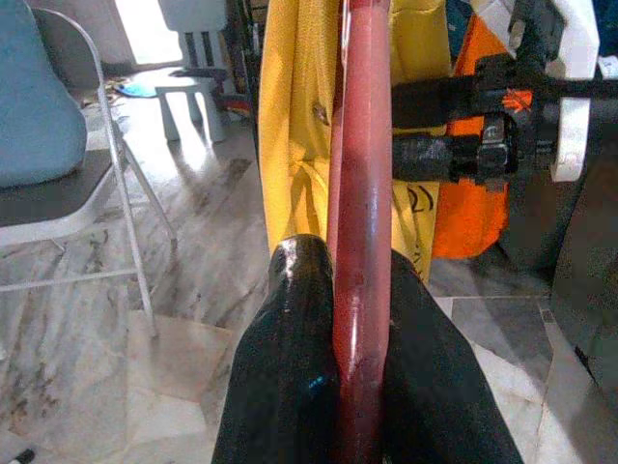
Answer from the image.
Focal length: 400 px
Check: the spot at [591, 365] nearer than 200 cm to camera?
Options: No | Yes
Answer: Yes
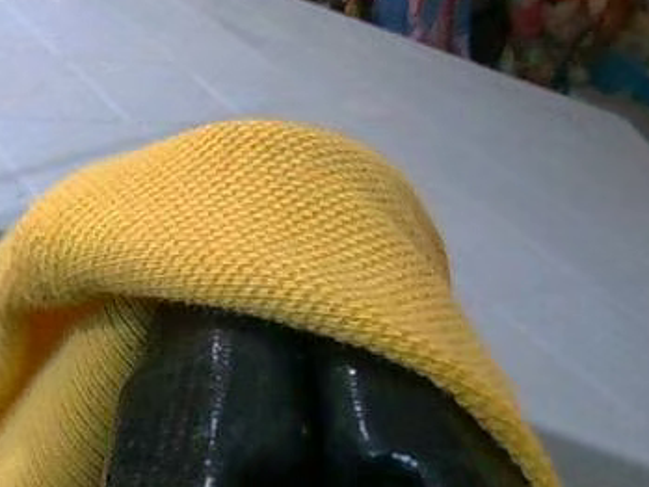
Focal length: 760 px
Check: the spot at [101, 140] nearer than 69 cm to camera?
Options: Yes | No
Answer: Yes
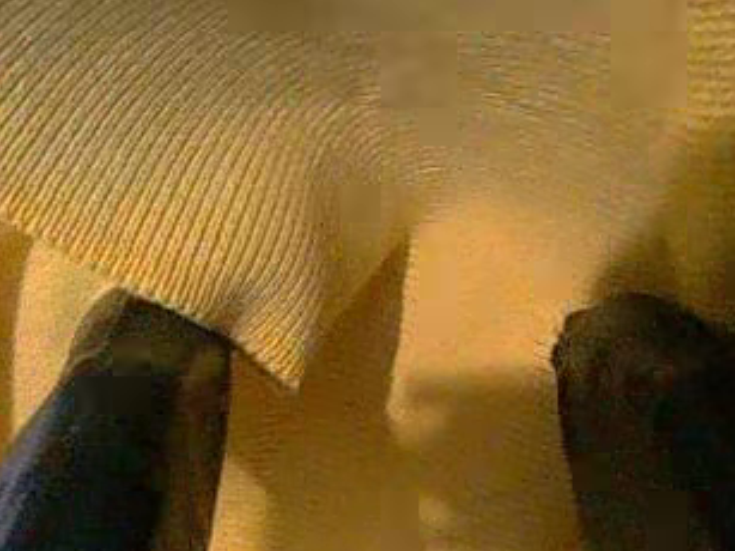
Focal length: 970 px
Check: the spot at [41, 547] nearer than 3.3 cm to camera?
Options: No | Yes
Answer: No
